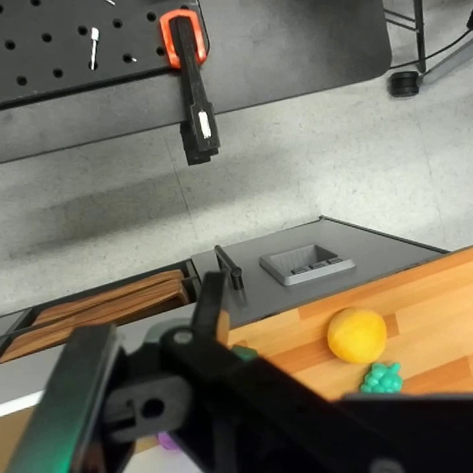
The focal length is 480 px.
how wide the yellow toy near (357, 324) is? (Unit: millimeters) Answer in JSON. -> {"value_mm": 69}
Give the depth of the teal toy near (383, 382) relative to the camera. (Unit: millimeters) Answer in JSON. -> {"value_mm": 574}
